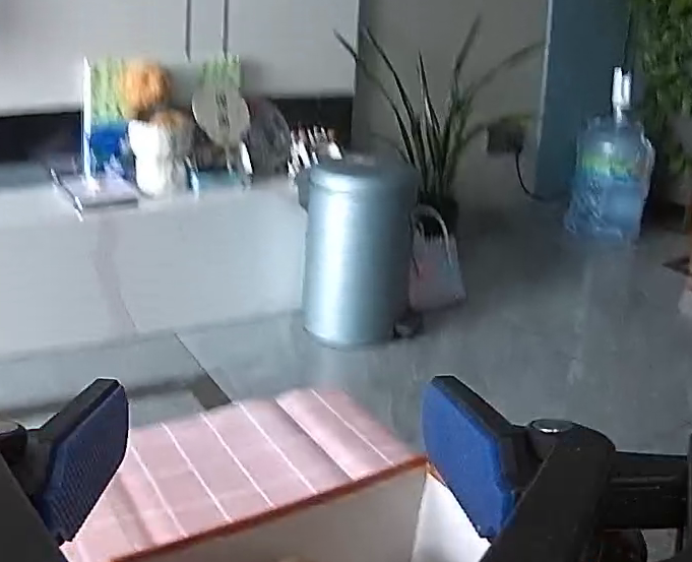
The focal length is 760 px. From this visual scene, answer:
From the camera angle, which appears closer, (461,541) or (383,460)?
(461,541)

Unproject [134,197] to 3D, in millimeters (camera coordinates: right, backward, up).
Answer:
(-465, -1620, 181)

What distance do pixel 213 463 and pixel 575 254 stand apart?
1941 millimetres

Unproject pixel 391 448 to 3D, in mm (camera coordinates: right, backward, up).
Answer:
(40, -644, -145)

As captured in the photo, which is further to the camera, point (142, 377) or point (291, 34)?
point (291, 34)

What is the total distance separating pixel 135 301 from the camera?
5.333 feet

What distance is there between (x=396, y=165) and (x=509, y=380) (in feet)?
1.739

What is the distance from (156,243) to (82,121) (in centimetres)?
36.7

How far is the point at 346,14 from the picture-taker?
1.928 meters

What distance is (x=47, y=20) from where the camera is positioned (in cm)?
153.6

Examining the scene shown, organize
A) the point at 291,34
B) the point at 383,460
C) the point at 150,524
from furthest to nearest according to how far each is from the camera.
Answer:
the point at 291,34, the point at 383,460, the point at 150,524

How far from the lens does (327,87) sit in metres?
1.976

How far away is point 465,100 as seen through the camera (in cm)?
198.4

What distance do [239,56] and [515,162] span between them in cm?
106.5

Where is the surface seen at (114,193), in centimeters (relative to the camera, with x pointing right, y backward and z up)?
(-51.3, -162.0, 19.1)

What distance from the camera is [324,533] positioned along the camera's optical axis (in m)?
0.421

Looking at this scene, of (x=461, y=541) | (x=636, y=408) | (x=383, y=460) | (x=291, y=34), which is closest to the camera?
(x=461, y=541)

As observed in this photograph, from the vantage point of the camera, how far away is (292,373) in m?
1.593

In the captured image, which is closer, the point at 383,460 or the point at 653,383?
the point at 383,460

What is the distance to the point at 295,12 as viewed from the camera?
6.070 feet

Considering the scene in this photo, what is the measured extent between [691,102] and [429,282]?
1.314 metres

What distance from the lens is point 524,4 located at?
7.417 feet

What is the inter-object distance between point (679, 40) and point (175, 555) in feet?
8.415
